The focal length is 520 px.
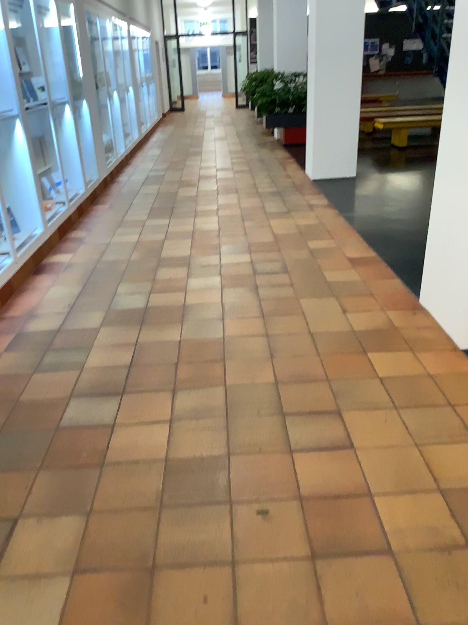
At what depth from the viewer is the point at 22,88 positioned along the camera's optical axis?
14.6ft

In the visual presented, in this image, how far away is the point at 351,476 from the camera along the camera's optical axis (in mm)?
1948

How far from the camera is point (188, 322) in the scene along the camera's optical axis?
3.20 m

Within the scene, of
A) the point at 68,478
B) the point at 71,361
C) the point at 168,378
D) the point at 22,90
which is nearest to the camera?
the point at 68,478

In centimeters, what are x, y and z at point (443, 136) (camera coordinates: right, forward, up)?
(112, 275, 89)

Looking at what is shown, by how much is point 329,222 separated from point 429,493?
10.7ft

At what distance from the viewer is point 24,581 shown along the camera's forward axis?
1.62 meters

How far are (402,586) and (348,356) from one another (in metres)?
1.35

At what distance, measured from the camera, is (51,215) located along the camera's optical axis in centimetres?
489

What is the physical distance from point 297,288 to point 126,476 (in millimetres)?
1959

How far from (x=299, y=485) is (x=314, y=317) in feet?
4.69

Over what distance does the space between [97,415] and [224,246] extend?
2283 mm

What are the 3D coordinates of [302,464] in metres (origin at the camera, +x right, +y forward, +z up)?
(0.27, 2.02, -0.61)

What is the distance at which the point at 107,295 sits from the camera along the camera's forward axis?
3666 mm

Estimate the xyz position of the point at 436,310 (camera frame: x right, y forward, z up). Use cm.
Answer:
(115, 294, -3)

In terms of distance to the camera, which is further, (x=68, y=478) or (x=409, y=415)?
(x=409, y=415)

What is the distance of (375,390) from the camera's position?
8.07ft

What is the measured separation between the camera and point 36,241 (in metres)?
4.16

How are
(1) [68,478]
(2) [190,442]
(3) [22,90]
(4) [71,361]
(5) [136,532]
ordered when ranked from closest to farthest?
(5) [136,532] < (1) [68,478] < (2) [190,442] < (4) [71,361] < (3) [22,90]

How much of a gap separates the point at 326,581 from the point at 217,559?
1.13ft

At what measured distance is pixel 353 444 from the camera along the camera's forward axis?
2.10m

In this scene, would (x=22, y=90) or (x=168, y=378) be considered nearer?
(x=168, y=378)

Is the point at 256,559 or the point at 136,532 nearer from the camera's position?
the point at 256,559
